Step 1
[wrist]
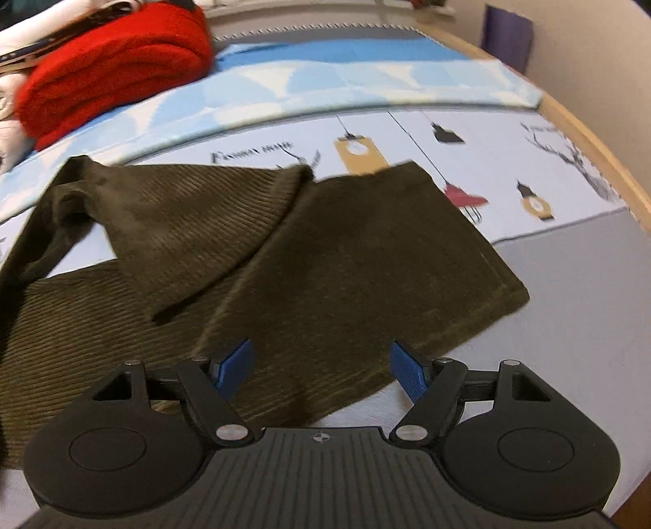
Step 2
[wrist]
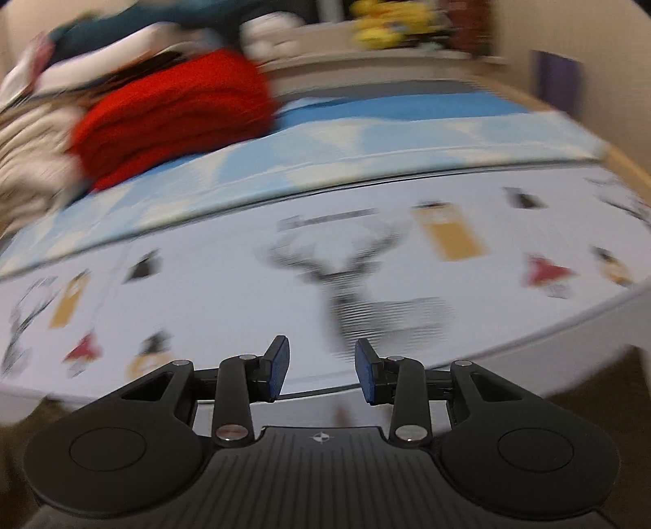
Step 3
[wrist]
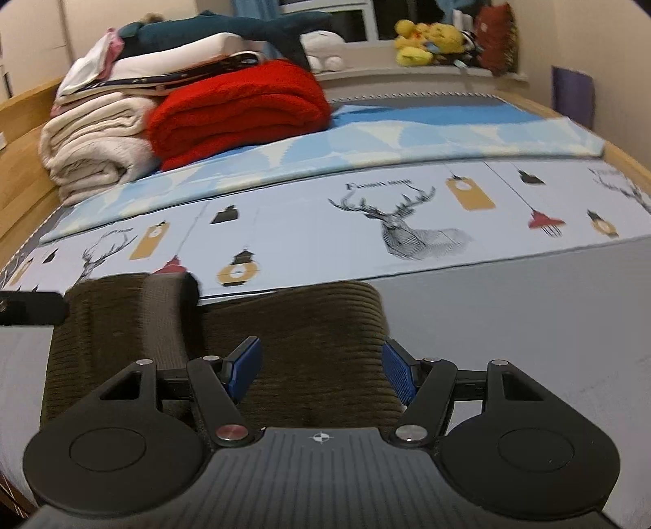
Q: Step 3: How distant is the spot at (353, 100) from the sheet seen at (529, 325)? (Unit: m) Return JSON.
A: {"estimate_m": 1.181}
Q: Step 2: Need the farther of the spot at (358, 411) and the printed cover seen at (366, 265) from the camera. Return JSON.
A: {"estimate": "printed cover seen at (366, 265)"}
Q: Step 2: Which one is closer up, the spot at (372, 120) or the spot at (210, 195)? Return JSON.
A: {"estimate": "spot at (210, 195)"}
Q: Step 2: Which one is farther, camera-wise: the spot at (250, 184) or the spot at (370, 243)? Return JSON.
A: {"estimate": "spot at (250, 184)"}
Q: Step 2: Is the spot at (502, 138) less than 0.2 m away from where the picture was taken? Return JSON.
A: {"estimate": false}
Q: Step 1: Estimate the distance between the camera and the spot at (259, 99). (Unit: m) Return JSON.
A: {"estimate_m": 0.518}
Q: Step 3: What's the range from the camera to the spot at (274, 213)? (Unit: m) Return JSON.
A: {"estimate_m": 0.527}
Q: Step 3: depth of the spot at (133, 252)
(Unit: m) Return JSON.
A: {"estimate_m": 0.519}
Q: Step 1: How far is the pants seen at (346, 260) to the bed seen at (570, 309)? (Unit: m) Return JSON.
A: {"estimate_m": 0.284}
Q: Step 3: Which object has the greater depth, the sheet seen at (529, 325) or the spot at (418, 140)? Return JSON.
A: {"estimate": "spot at (418, 140)"}
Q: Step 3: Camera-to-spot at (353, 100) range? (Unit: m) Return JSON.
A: {"estimate_m": 1.139}
